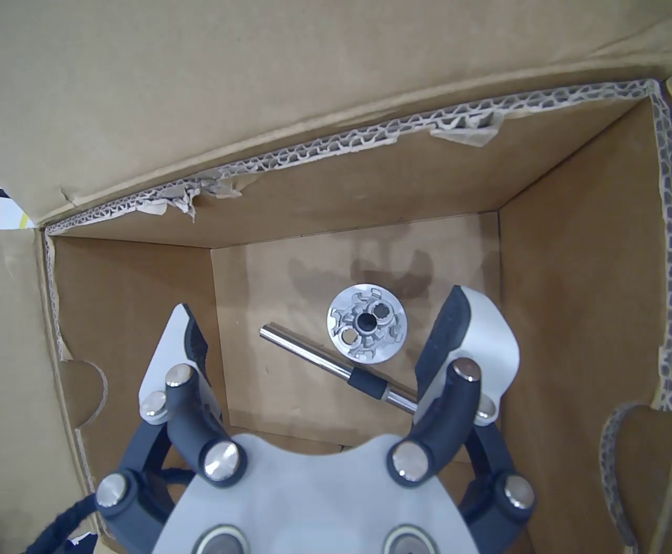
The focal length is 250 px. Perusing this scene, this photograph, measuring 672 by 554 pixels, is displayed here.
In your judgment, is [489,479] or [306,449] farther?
[306,449]

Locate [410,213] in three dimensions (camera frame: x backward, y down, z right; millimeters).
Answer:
(-186, -49, 61)

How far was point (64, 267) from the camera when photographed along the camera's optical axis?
160mm

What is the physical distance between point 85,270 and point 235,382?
18.6 cm

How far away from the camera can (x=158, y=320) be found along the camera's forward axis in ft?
0.746

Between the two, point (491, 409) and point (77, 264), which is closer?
point (491, 409)

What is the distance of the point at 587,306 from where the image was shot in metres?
0.101

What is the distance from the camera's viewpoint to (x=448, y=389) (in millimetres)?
71

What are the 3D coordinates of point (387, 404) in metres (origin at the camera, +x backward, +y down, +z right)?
(-0.237, 0.116, 0.055)

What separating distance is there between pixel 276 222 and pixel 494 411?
159 mm

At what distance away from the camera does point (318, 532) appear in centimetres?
4.7

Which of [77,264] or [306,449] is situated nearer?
[77,264]

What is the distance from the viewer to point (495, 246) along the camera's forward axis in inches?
7.76

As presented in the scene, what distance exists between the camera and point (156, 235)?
190 millimetres

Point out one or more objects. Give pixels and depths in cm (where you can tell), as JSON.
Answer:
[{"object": "slim shiny rod", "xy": [337, 364], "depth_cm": 24.2}, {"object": "round disc", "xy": [367, 330]}]

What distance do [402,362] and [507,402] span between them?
86 mm

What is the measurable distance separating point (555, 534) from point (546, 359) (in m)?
0.090

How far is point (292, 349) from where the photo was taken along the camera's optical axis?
25.4 centimetres
